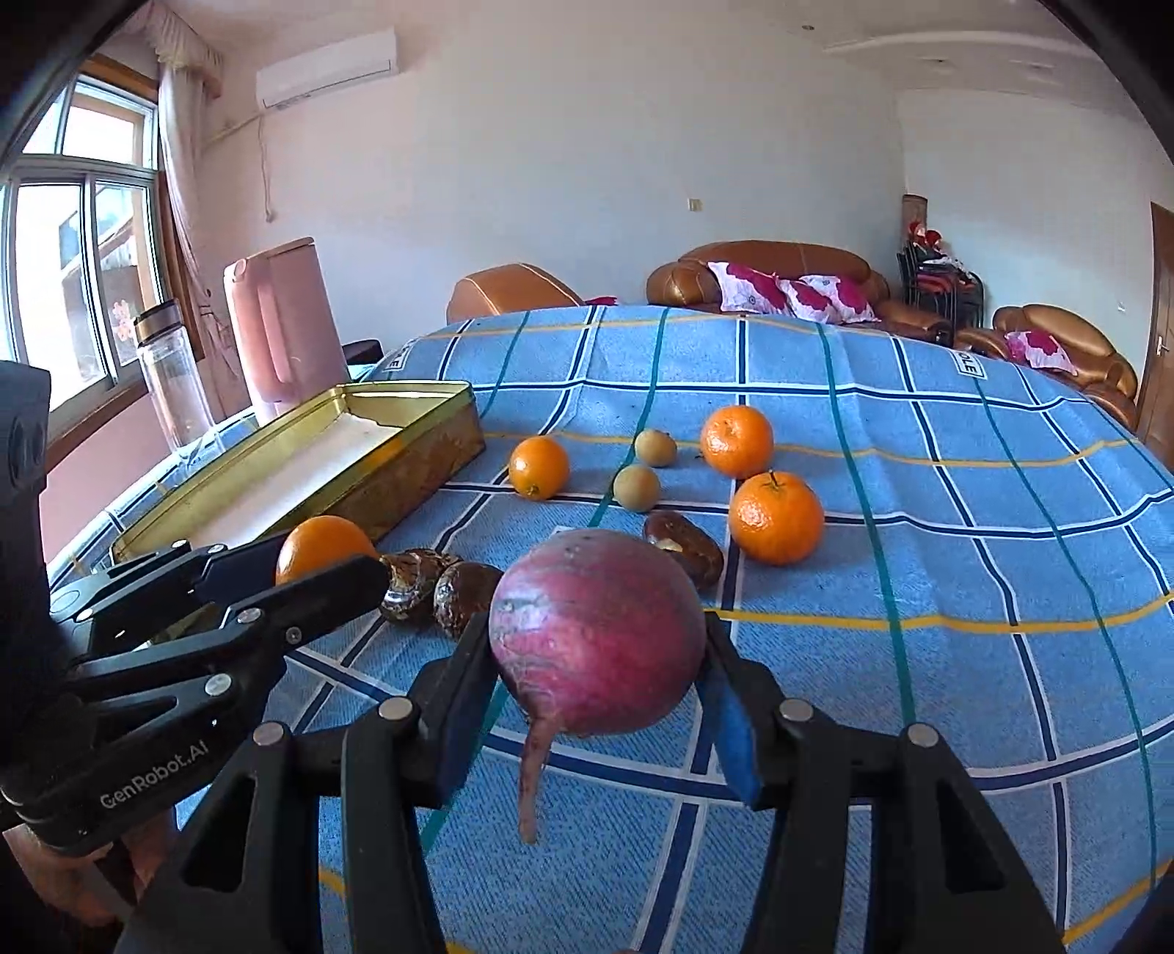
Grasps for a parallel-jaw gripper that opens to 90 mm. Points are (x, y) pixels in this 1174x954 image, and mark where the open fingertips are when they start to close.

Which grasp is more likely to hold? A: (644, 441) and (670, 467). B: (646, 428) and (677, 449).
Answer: A

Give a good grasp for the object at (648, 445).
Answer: [[627, 457], [686, 451]]

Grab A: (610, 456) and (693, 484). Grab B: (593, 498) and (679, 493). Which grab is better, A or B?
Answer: B

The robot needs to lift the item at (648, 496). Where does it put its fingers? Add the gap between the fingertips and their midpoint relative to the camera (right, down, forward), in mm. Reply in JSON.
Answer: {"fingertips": [[606, 488], [670, 506]], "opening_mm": 41, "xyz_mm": [26, -5, 255]}

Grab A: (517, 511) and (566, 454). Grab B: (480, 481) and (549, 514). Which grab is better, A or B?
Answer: A

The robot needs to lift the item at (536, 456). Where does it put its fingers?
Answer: [[512, 502], [575, 462]]

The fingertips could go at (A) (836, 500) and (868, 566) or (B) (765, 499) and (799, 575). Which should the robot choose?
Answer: B

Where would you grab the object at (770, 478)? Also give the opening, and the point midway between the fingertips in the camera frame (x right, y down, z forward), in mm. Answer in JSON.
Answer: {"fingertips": [[707, 518], [841, 548]], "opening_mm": 71, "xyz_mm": [89, 14, 210]}

